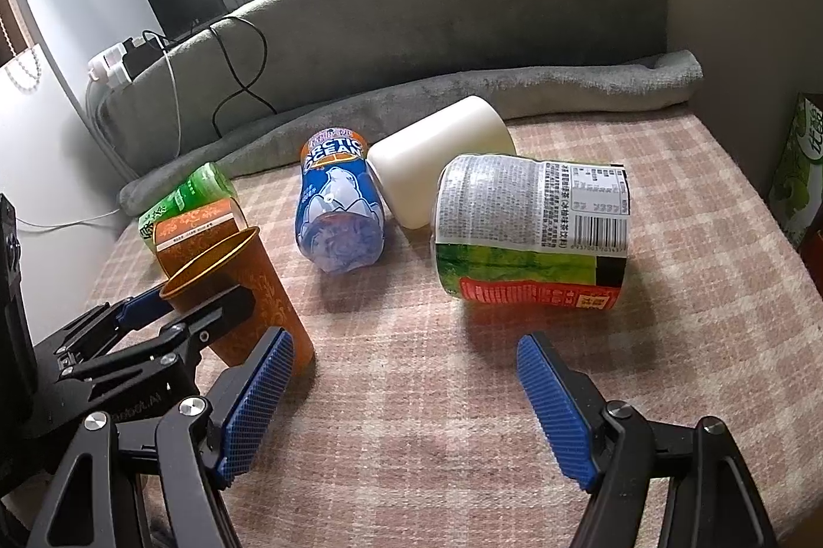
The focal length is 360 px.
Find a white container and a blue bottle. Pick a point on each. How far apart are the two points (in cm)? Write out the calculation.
White container: at (407, 161), depth ≈ 23.6 cm
Blue bottle: at (339, 217), depth ≈ 22.8 cm
Gap across the image ≈ 5.7 cm
Depth gap = 23.6 - 22.8 = 0.8 cm
Straight-line distance = √(gap across the image² + depth gap²) = √(5.7² + 0.8²) = 5.8 cm
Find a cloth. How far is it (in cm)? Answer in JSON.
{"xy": [405, 480], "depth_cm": 15.4}
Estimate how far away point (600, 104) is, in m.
0.295
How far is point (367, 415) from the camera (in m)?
0.186
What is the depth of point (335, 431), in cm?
18.4
